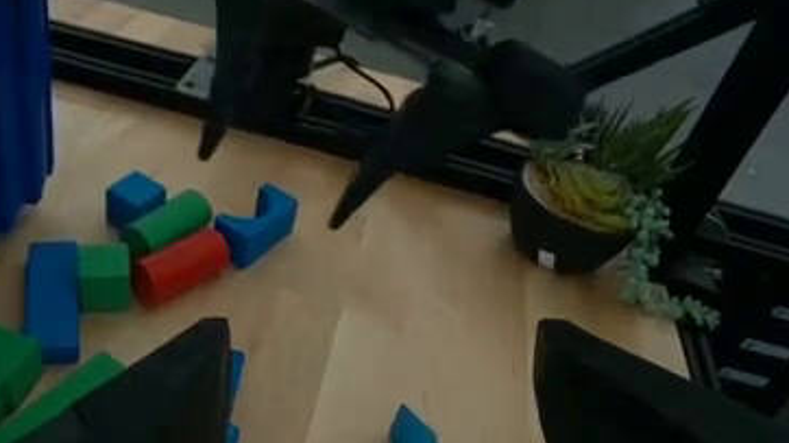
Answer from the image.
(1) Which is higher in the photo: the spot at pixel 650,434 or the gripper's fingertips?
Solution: The gripper's fingertips
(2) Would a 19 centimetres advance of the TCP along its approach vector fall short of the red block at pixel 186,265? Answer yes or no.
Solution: Yes
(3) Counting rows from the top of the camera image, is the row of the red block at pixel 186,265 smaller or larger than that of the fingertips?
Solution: Smaller
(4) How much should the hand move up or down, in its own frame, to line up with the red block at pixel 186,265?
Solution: Down: 11.8 centimetres
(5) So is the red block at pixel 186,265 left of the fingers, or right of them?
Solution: Left
